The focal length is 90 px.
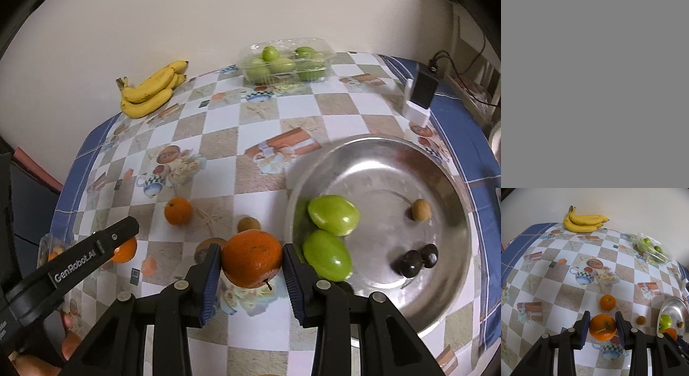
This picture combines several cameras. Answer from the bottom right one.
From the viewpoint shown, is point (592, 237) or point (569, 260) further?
point (592, 237)

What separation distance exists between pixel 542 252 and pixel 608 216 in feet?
1.166

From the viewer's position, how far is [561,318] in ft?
0.597

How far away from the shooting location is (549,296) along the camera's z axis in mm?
206

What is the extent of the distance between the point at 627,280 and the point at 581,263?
148 millimetres

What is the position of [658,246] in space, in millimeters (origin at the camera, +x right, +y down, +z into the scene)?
(320, -191, 346)

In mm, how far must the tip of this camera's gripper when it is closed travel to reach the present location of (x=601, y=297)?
73

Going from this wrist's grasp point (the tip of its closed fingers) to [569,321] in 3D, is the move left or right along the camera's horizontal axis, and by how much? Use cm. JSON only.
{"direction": "left", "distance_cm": 6.9}

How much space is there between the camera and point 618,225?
1.296 feet

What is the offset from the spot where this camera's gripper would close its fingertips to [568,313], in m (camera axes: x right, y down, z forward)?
(-0.071, 0.026, 0.063)

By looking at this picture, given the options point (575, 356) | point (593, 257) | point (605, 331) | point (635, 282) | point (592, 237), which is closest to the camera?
point (605, 331)

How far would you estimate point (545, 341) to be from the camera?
0.056m

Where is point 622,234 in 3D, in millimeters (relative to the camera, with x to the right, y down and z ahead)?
(139, -254, 408)

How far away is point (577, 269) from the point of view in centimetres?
25.5

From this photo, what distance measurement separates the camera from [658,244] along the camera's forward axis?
35.5cm

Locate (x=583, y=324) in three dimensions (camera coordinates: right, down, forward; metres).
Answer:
(-0.013, 0.045, 0.086)

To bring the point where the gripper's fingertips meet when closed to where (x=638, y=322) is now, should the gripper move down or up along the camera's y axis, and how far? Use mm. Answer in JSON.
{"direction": "down", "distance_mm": 52}

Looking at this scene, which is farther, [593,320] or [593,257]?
[593,257]

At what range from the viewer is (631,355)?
146 millimetres

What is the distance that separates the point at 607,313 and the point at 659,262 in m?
0.340

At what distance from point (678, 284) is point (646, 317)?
11.49 inches

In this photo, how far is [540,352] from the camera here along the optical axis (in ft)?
0.140

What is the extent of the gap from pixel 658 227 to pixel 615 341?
542mm

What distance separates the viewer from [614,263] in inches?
11.16

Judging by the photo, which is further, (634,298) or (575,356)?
(634,298)

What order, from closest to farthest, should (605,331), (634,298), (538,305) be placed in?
(605,331) → (538,305) → (634,298)

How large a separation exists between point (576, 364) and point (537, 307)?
0.538 feet
